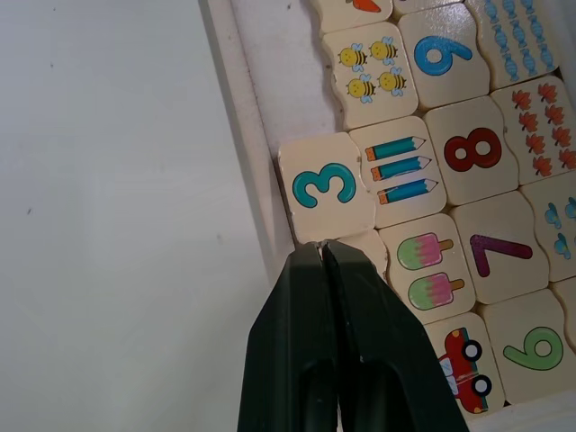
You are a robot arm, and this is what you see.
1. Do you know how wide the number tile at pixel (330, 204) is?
My estimate is 26 mm.
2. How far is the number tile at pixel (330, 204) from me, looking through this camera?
120 mm, roughly.
